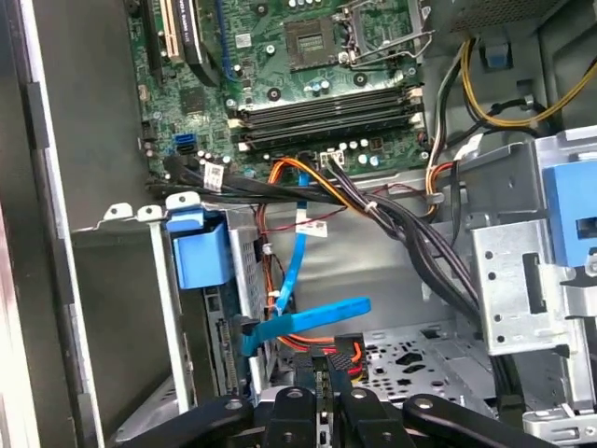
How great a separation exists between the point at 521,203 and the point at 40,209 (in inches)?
9.34

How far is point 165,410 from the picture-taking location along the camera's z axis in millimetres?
218

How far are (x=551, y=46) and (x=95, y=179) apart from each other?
36.6 centimetres

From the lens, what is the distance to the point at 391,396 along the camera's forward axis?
0.233 metres

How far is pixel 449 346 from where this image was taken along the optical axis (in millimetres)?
297

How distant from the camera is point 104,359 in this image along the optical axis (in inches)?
8.65

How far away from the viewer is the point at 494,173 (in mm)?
210

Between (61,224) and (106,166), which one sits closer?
(61,224)

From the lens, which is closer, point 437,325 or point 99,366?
point 99,366

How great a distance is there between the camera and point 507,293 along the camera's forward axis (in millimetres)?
172

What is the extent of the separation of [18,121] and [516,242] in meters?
0.239

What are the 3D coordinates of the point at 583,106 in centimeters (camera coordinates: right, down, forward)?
(21.1, -8.9, 26.9)

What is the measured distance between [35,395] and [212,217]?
0.387ft

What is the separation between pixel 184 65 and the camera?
1.064 feet

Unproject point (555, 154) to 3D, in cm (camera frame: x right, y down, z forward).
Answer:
(11.9, -3.4, 16.8)

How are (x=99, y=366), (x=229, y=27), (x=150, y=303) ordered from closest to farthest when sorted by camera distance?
1. (x=99, y=366)
2. (x=150, y=303)
3. (x=229, y=27)

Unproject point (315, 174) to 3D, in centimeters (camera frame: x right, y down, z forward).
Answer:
(1.4, -3.9, 27.0)

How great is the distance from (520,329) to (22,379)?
0.240m

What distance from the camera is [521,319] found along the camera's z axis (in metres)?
0.172

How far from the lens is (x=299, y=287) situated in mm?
339

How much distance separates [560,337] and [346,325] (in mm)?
188

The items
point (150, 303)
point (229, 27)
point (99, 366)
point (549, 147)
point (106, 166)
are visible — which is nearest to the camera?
point (549, 147)
